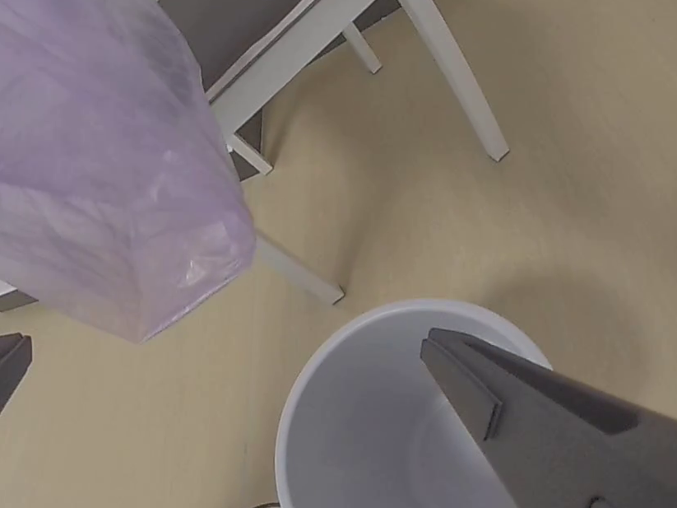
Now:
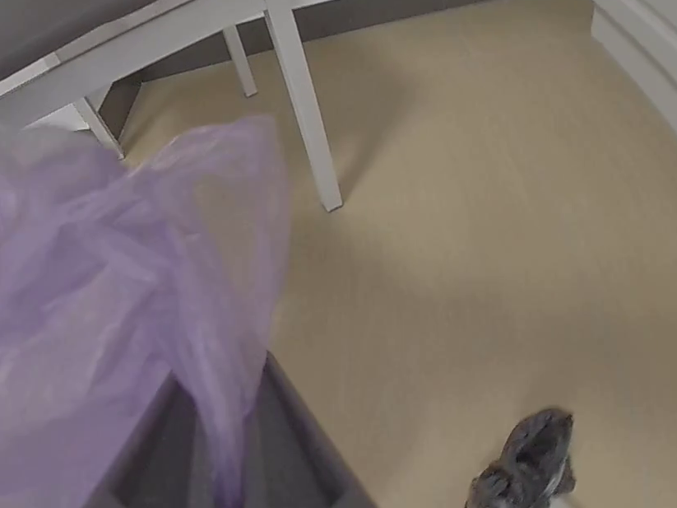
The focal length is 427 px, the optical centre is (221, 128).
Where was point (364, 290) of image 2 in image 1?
[559, 227]
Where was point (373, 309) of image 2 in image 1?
[573, 243]
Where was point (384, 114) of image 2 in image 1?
[518, 48]
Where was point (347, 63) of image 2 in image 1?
[462, 8]
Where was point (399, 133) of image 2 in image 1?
[540, 62]
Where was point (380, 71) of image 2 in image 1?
[497, 6]
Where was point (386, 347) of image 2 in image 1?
[596, 277]
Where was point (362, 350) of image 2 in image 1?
[574, 287]
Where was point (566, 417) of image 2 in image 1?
out of view
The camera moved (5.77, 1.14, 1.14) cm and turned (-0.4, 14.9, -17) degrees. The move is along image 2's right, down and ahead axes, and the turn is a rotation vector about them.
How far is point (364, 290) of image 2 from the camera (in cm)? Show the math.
Same point in image 1: (559, 227)
Lens distortion: too large to triangulate
Depth by eye ≈ 52.6 cm
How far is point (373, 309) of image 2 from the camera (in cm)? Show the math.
Same point in image 1: (573, 243)
Lens distortion: too large to triangulate
Depth by eye ≈ 50.2 cm
